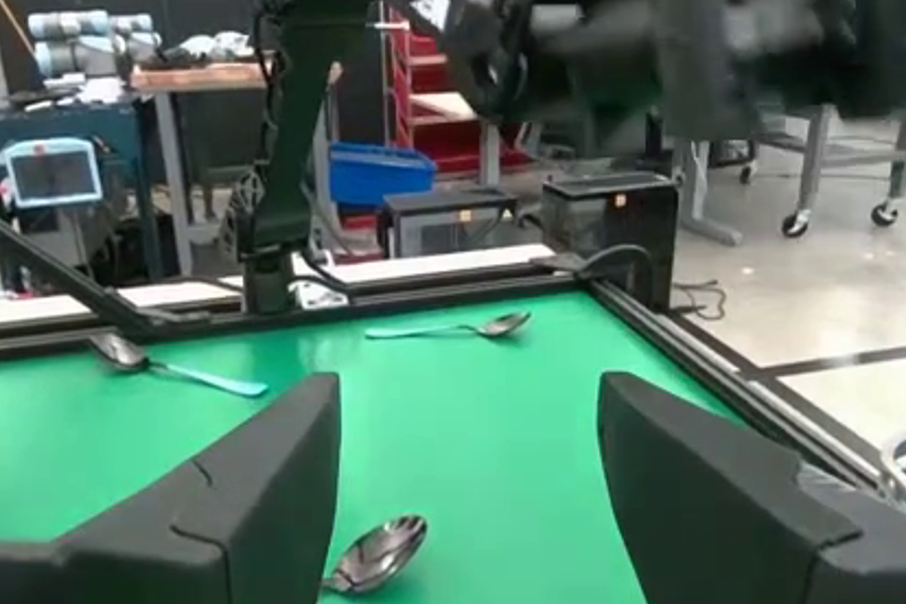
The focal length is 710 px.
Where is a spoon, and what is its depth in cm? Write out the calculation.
Location: (379, 554)
Edges: (335, 593), (421, 518)
Apparent span = sqrt((421 - 335)^2 + (593 - 518)^2) = 114 px
Actual span ≈ 6.5 cm
Depth = focal length * actual span / apparent span = 710 * 6.5 / 114 = 40.5 cm
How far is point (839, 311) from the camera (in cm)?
276.8
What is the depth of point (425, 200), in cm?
255.5
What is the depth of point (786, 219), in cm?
373.2
